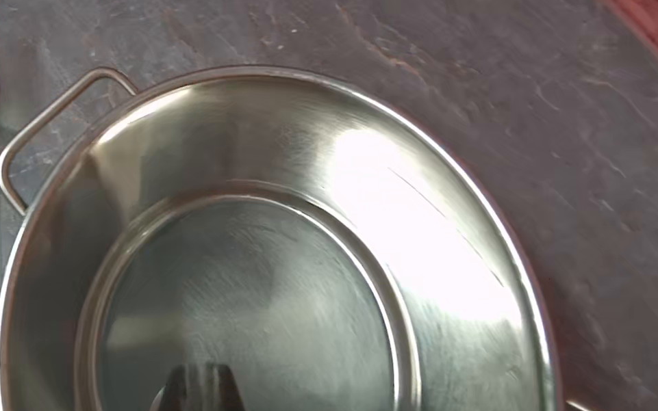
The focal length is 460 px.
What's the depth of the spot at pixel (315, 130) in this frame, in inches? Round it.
The spot at pixel (315, 130) lies at roughly 13 in from the camera.
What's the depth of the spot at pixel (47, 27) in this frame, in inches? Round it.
The spot at pixel (47, 27) lies at roughly 18 in from the camera.
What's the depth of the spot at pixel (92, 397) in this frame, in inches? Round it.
The spot at pixel (92, 397) lies at roughly 13 in from the camera.
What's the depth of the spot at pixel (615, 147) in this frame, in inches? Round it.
The spot at pixel (615, 147) lies at roughly 21 in from the camera.
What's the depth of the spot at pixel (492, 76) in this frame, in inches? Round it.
The spot at pixel (492, 76) lies at roughly 22 in from the camera.
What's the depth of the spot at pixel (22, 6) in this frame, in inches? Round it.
The spot at pixel (22, 6) lies at roughly 18 in from the camera.
